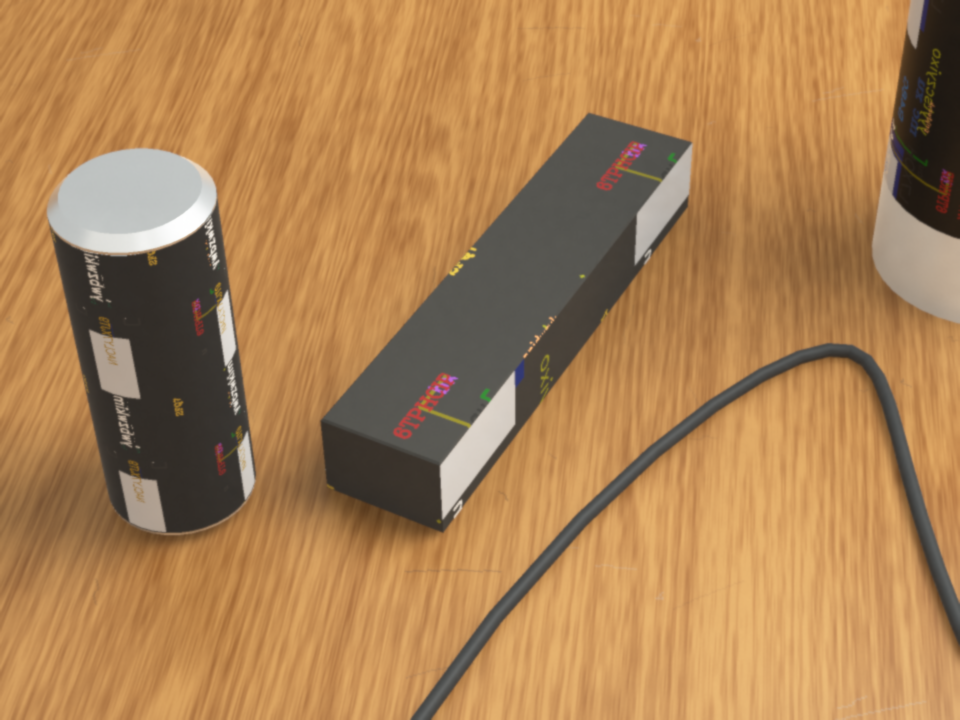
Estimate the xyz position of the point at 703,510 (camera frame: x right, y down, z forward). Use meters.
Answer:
(0.079, 0.054, 0.650)

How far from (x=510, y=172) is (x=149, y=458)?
0.25m

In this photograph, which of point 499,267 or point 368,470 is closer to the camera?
point 368,470

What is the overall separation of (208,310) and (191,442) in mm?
52

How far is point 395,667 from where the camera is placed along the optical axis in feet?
1.97

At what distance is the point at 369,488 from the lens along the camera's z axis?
64.9cm

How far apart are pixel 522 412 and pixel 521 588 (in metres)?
0.08

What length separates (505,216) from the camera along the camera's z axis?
2.372ft

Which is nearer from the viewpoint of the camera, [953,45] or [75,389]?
[953,45]

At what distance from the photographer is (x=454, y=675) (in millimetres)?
591

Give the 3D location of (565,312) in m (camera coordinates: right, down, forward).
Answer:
(0.032, -0.018, 0.685)

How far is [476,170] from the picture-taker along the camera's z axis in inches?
31.73

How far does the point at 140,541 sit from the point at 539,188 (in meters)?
0.22

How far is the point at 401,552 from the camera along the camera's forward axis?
63.8cm

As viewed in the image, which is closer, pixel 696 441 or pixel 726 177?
pixel 696 441

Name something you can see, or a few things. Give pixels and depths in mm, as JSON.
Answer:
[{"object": "box", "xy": [505, 323], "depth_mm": 675}]

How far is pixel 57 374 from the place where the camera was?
27.97 inches

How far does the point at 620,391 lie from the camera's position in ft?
2.29
